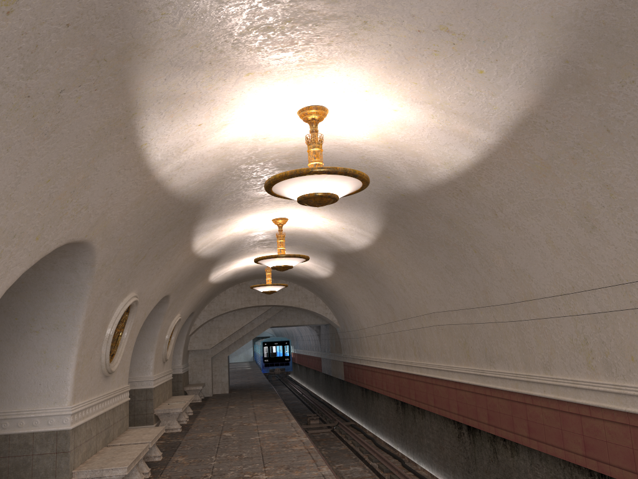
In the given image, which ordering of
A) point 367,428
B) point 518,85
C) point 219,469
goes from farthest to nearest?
1. point 367,428
2. point 219,469
3. point 518,85

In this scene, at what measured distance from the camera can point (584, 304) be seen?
5.68 m

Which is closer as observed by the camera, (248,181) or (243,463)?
(248,181)

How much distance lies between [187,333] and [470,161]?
14.4 m

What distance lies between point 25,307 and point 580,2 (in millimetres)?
6012

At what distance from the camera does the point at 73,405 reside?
6.38m

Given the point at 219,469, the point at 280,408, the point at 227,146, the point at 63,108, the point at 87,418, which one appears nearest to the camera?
the point at 63,108

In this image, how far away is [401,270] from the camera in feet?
33.8

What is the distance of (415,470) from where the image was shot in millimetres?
11679

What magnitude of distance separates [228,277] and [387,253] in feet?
23.9

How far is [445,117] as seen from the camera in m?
5.15

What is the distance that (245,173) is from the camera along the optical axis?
6937 mm

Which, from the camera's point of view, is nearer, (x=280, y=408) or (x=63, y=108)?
(x=63, y=108)

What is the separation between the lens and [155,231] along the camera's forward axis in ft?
23.1

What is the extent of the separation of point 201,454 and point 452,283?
509 cm

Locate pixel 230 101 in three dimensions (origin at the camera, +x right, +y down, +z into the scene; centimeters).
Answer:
(-76, -119, 478)

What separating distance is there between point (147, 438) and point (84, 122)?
5.96 metres

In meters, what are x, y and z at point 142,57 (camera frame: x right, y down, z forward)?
(-1.12, -1.16, 3.50)

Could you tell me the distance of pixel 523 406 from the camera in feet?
23.8

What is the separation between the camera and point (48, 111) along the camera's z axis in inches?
129

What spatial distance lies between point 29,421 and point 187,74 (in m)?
4.55

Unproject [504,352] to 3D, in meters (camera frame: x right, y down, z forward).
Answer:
(2.57, 1.56, 7.65)

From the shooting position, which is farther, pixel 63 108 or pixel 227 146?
pixel 227 146
